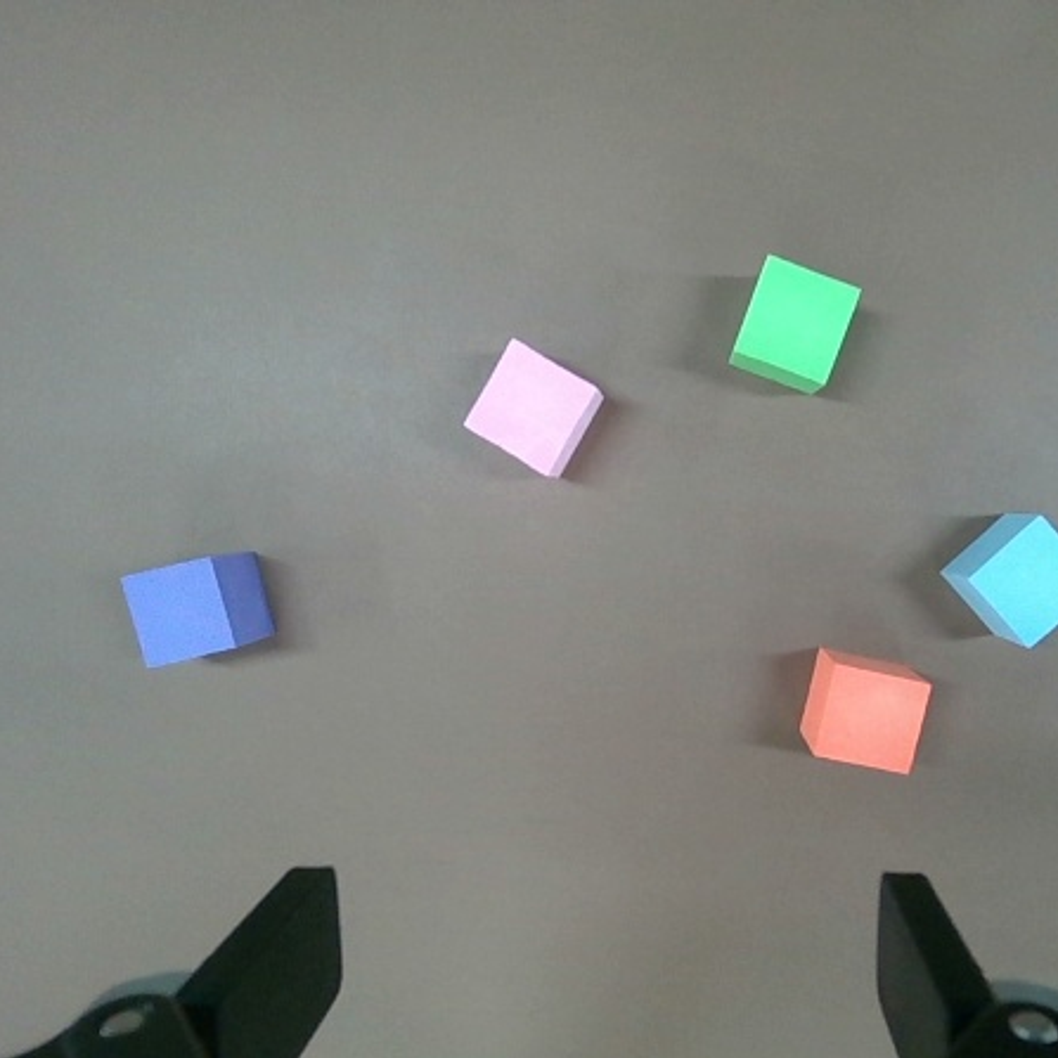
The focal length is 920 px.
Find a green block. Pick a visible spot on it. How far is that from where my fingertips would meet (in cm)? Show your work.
Where the fingertips would meet: at (607, 925), depth ≈ 16.4 cm
Green block: at (798, 323), depth ≈ 55.3 cm
Ahead = object depth - fingertip depth = 55.3 - 16.4 = 38.9 cm
Right of the fingertips ≈ 9.1 cm
Down from the fingertips ≈ -21.6 cm
Total distance = √(ahead² + right² + down²) = √(38.9² + 9.1² + (-21.6)²) = 45.4 cm
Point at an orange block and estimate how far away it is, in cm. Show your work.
Pixel: (869, 713)
Edges: (805, 698), (923, 725)
Apparent size = √((923 - 805)² + (725 - 698)²) = 121 px
Physical size ≈ 7.7 cm
Depth = focal length × physical size / apparent size = 920 × 7.7 / 121 = 58.5 cm
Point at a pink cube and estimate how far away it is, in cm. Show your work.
Pixel: (533, 410)
Edges: (485, 382), (581, 438)
Apparent size = √((581 - 485)² + (438 - 382)²) = 111 px
Physical size ≈ 6.7 cm
Depth = focal length × physical size / apparent size = 920 × 6.7 / 111 = 55.5 cm
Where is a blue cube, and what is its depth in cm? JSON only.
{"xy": [1018, 581], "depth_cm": 56.5}
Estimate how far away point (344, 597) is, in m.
0.63
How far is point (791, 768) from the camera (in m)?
0.64
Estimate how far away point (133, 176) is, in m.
0.61
